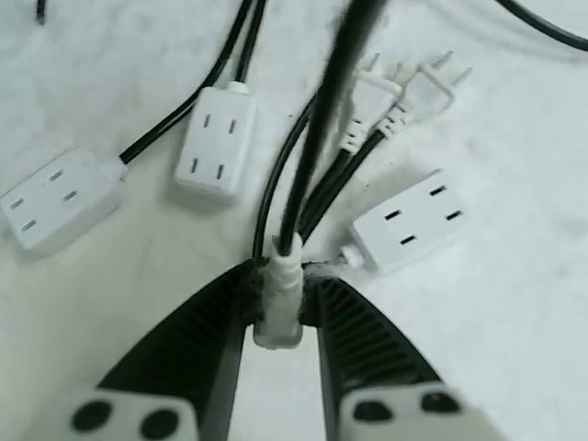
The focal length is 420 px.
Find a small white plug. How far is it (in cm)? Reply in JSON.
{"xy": [374, 94], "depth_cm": 19.7}
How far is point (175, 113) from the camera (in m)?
0.206
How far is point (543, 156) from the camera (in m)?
0.195
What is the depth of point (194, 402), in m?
0.078
